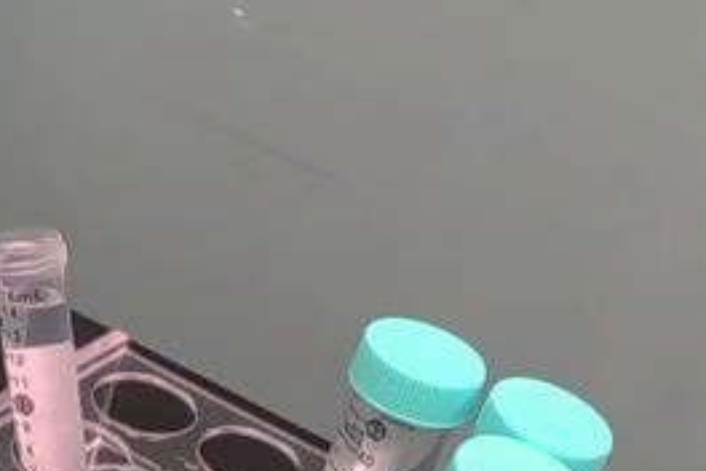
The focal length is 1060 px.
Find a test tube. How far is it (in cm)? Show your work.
Pixel: (22, 258)
Edge pixels: (16, 441), (82, 433)
Apparent size = √((82 - 16)² + (441 - 433)²) = 66 px
True size ≈ 1.6 cm
Distance = focal length × true size / apparent size = 1060 × 1.6 / 66 = 25.7 cm
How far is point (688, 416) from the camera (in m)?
0.771
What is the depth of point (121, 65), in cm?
80.7
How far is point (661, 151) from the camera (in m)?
0.708
